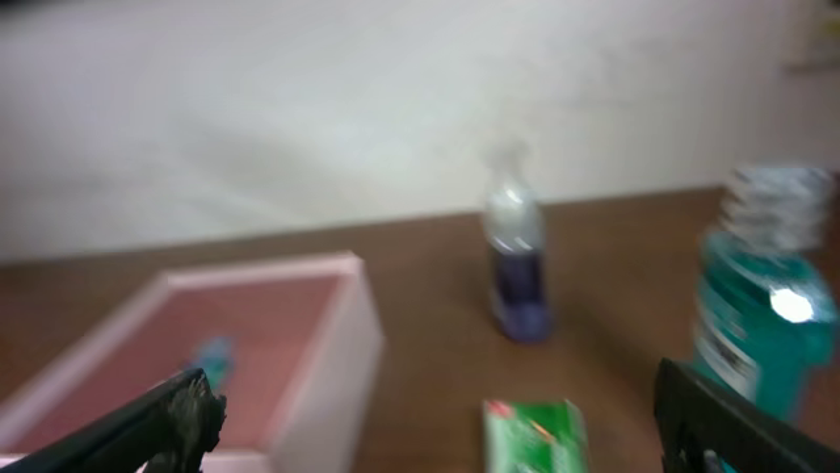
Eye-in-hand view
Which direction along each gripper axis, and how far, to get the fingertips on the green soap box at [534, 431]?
Go 7.0 centimeters right, 14.0 centimeters down and 10.9 centimeters forward.
